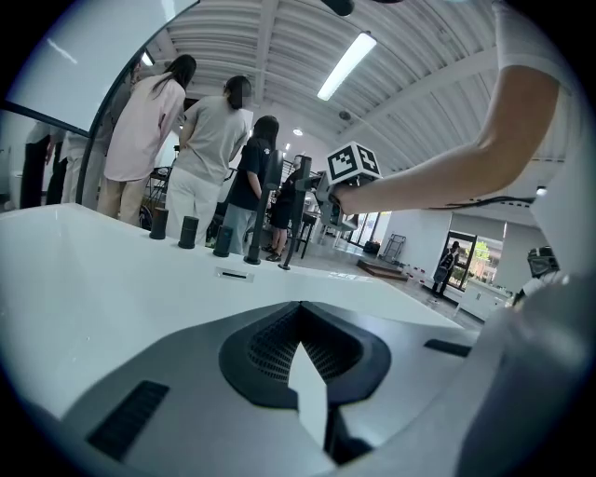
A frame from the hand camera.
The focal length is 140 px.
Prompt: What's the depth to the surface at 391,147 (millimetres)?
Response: 2351

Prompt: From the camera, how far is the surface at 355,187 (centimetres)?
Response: 24.0

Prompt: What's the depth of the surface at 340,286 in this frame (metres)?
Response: 0.501

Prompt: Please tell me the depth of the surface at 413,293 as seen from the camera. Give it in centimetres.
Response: 246.6

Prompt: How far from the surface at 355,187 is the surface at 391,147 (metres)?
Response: 3.320

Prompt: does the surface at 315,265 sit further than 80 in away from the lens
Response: yes

